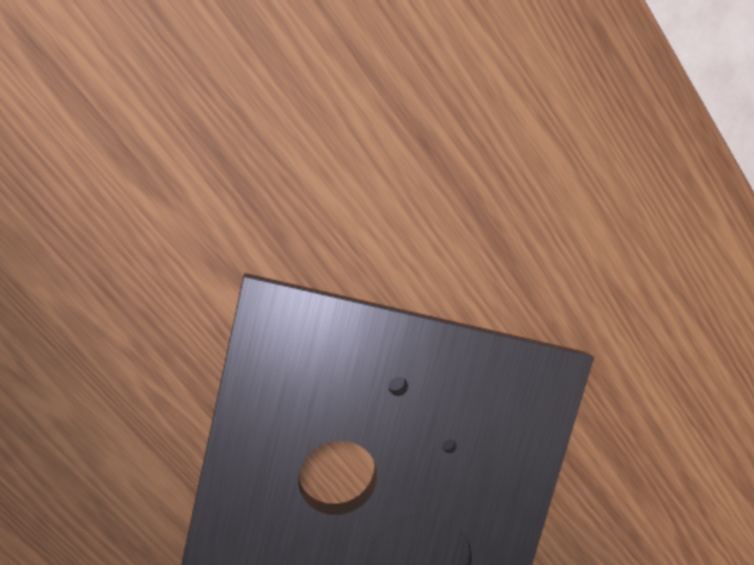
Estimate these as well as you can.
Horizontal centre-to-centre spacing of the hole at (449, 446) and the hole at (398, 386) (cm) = 3.7
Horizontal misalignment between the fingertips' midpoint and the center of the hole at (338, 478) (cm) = 6.3
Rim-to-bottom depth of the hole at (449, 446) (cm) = 0.5
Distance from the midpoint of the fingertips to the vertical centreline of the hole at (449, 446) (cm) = 7.3
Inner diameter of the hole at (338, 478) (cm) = 3.5
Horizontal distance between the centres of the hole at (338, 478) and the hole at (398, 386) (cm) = 4.9
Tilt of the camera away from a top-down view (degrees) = 10
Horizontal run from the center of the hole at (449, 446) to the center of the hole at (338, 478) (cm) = 5.2
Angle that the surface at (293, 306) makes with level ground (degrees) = 0
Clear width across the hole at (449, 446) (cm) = 0.7
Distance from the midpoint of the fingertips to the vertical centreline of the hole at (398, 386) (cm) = 3.7
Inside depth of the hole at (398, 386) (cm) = 1.0
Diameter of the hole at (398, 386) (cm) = 0.9
